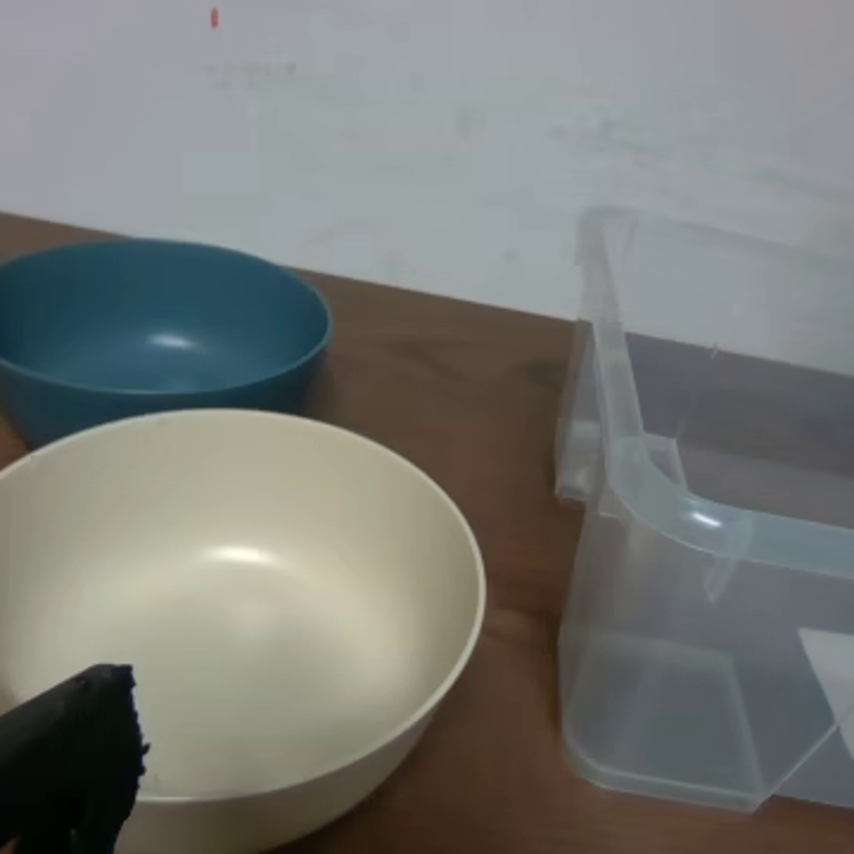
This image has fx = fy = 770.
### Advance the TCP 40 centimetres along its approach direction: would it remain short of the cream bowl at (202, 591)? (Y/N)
N

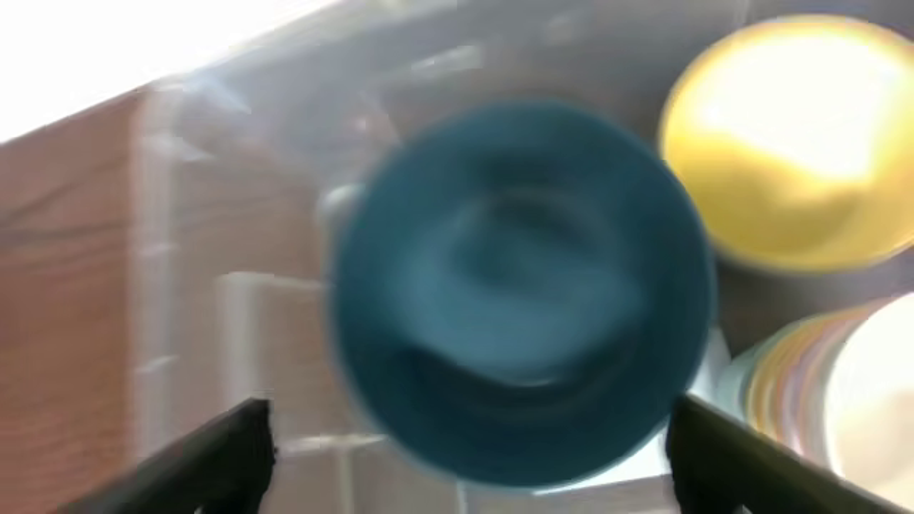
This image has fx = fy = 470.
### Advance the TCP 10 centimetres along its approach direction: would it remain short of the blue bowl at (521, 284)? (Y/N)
Y

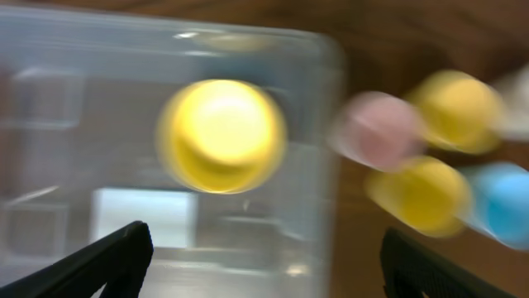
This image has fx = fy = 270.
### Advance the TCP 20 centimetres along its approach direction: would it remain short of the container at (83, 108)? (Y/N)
Y

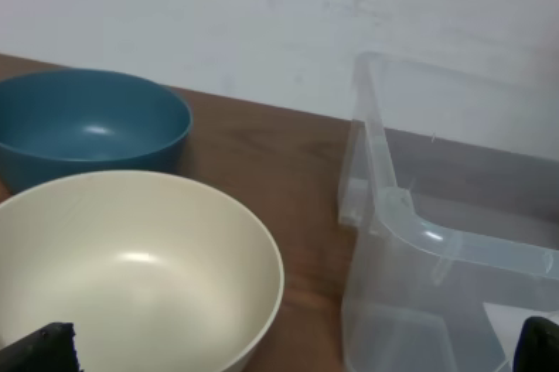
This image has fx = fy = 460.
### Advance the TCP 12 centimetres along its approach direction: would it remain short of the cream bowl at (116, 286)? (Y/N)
Y

